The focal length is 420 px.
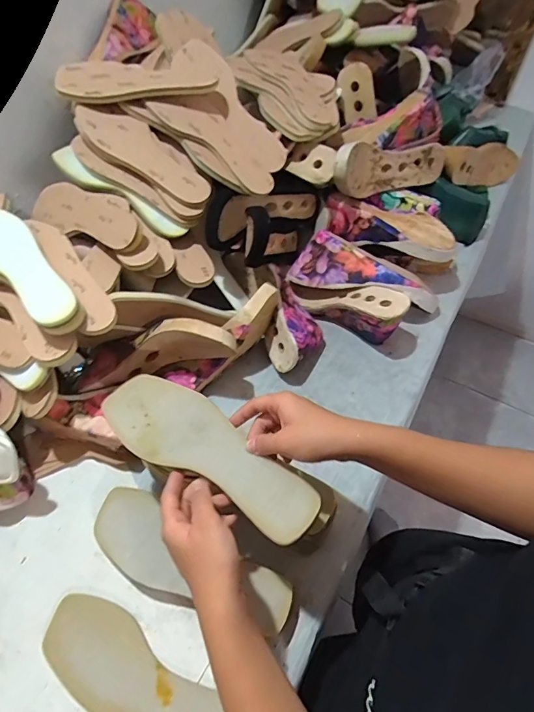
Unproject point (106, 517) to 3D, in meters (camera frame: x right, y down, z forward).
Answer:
(-0.191, 0.193, 0.505)

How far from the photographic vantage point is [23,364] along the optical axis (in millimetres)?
501

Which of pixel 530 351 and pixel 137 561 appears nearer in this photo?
pixel 137 561

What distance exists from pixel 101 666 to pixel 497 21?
144.4 cm

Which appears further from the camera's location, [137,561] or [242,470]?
[137,561]

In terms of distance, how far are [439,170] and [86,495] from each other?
77.3cm

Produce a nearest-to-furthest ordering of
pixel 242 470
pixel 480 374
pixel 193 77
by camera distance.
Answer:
pixel 242 470 < pixel 193 77 < pixel 480 374

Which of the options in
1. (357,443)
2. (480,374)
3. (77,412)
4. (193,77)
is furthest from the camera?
(480,374)

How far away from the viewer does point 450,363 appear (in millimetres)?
1542

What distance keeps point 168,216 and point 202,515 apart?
423mm

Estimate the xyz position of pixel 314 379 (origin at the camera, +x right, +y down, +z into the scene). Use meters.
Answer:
(0.073, 0.037, 0.654)

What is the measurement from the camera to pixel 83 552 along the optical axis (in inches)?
20.31

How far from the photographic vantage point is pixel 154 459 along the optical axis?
1.387 ft

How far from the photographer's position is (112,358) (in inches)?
23.09

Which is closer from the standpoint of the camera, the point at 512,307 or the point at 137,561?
the point at 137,561

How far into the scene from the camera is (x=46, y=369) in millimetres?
492

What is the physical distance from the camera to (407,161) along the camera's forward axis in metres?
0.715

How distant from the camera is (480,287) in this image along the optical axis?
147.5 centimetres

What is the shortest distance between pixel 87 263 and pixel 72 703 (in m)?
0.511

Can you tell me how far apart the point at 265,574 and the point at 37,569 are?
279 mm

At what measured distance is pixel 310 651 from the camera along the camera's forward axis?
1.478 feet

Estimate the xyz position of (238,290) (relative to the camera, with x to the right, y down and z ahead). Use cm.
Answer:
(-4.9, -11.2, 72.5)

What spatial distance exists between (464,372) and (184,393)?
1339 mm
